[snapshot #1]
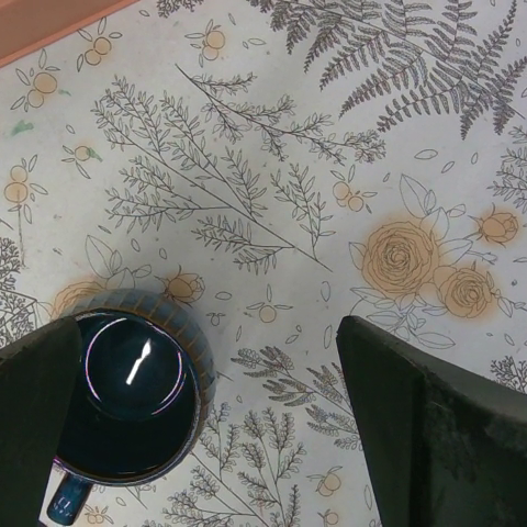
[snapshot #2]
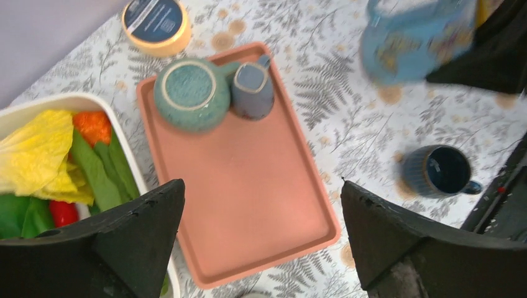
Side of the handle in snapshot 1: left.
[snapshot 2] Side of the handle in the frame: right.
